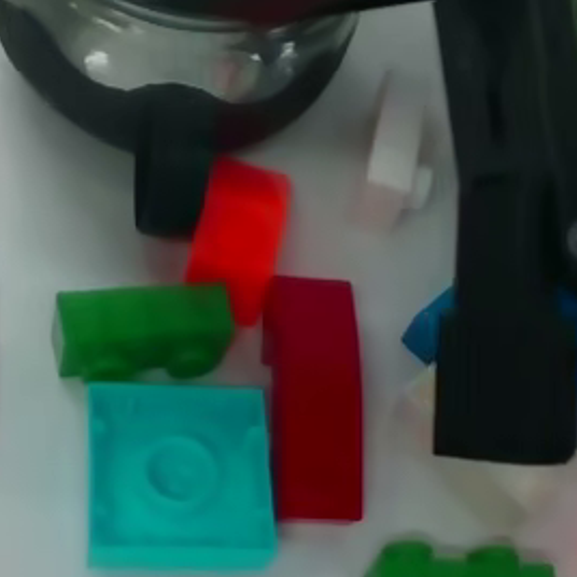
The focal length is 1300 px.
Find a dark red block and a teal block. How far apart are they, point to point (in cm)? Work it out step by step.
Dark red block: at (317, 399), depth ≈ 23.7 cm
Teal block: at (179, 474), depth ≈ 22.6 cm
Gap in the image plane ≈ 2.8 cm
Depth gap = 23.7 − 22.6 = 1.1 cm
Distance = √(gap in the image plane² + depth gap²) = √(2.8² + 1.1²) = 3.0 cm
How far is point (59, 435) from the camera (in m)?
0.236
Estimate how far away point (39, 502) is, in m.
0.229
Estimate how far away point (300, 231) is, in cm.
26.5
